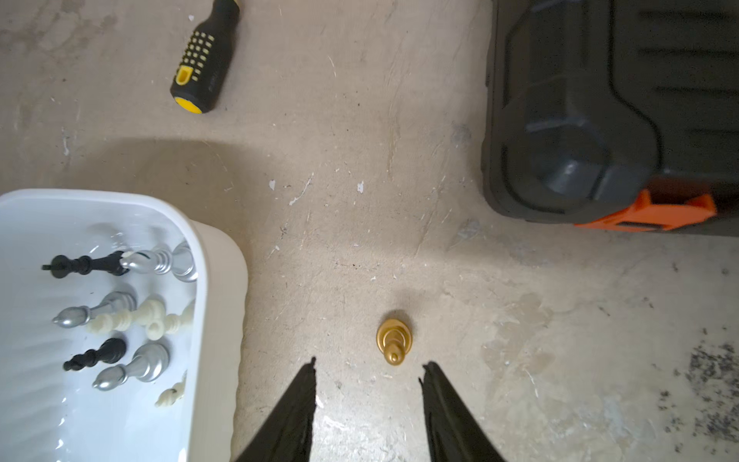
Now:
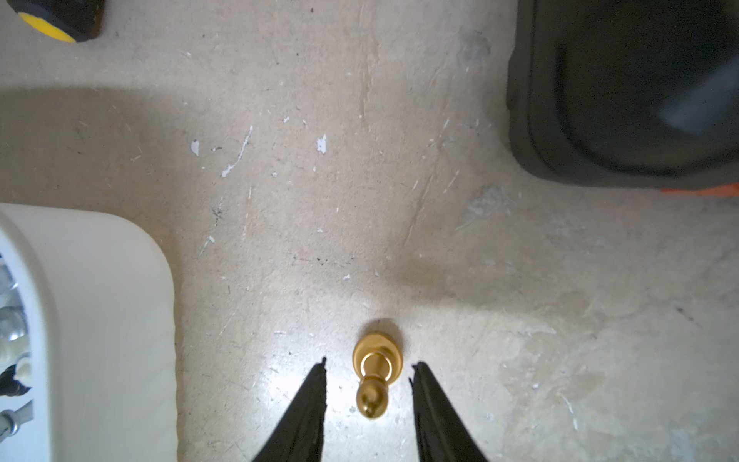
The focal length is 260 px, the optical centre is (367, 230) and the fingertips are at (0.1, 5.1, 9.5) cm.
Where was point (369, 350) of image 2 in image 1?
[388, 329]
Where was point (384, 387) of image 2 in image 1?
[403, 349]
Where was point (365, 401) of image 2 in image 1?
[389, 353]
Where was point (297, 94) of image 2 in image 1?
[346, 154]
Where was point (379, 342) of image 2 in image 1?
[396, 323]
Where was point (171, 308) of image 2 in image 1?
[244, 298]
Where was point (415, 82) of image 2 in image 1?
[423, 152]
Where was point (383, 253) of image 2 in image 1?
[400, 262]
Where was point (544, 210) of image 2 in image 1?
[508, 236]
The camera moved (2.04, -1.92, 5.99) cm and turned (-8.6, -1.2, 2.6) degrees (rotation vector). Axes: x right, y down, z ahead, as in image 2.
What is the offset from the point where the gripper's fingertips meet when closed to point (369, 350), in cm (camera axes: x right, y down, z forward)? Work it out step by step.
Same point in image 1: (388, 329)
Lens distortion: small
With the camera's turn undone = (388, 329) rotated by (8.6, 1.2, -2.6) degrees = (396, 285)
Disparity in y = 285 − 350 = -65 px
Pixels from centre = 285 − 230 = 55 px
Depth = (focal length × move down − pixels from centre × move ahead) ÷ disparity = (260 × (-1.92) − 55 × 5.99) ÷ (-65) = (-499.2 − 329.45) ÷ (-65) = -828.65 ÷ (-65) = 12.7 cm
Right of the camera ≈ 0.1 cm
Down from the camera ≈ 5.5 cm
From the fingertips = (right, down, depth) − fingertips = (0.1, 5.5, 12.7) − (0.1, 5.1, 9.5) = (0.0, 0.4, 3.2) cm
Would the fingertips close on that exact spot? no
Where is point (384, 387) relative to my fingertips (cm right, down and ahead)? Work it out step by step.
Same point in image 1: (403, 349)
Lens distortion: small
With the camera's turn undone = (403, 349) rotated by (8.6, 1.2, -2.6) degrees = (411, 303)
Disparity in y = 303 − 387 = -84 px
Pixels from centre = 303 − 230 = 73 px
Depth = (focal length × move down − pixels from centre × move ahead) ÷ disparity = (260 × (-1.92) − 73 × 5.99) ÷ (-84) = (-499.2 − 437.27) ÷ (-84) = -936.47 ÷ (-84) = 11.1 cm
Right of the camera ≈ 0.7 cm
Down from the camera ≈ 6.3 cm
From the fingertips = (right, down, depth) − fingertips = (0.7, 6.3, 11.1) − (0.1, 5.1, 9.5) = (0.6, 1.2, 1.6) cm
Would the fingertips close on that exact spot? maybe
